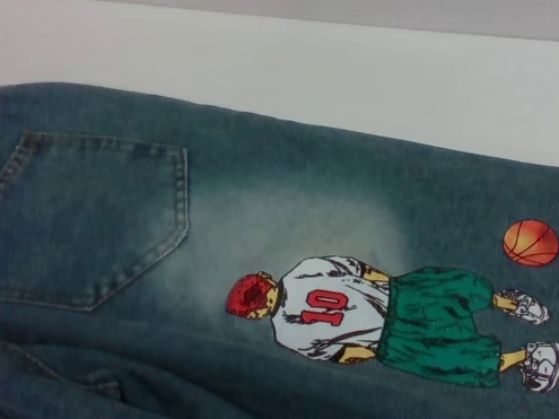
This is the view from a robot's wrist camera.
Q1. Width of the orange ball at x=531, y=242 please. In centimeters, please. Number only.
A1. 3

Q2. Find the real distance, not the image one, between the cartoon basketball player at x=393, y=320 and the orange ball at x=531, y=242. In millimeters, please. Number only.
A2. 82

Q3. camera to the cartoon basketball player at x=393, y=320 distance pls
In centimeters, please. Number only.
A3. 33

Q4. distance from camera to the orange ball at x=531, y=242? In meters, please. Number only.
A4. 0.35

